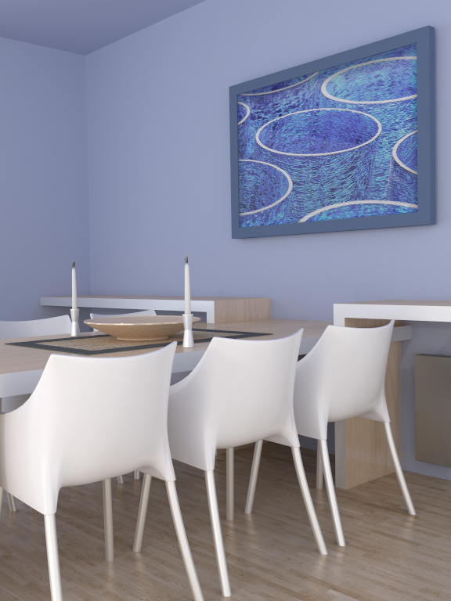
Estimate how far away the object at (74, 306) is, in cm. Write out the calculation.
Edge pixels: (74, 262), (74, 336)
Physical size ~ 33.9 cm
Apparent size = 336 - 262 = 74 px
Focal length ~ 690 px
Depth = focal length * physical size / apparent size = 690 * 33.9 / 74 = 316.1 cm
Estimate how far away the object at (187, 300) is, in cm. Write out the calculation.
Edge pixels: (187, 256), (187, 347)
Physical size ~ 34.0 cm
Apparent size = 347 - 256 = 91 px
Depth = focal length * physical size / apparent size = 690 * 34.0 / 91 = 257.8 cm
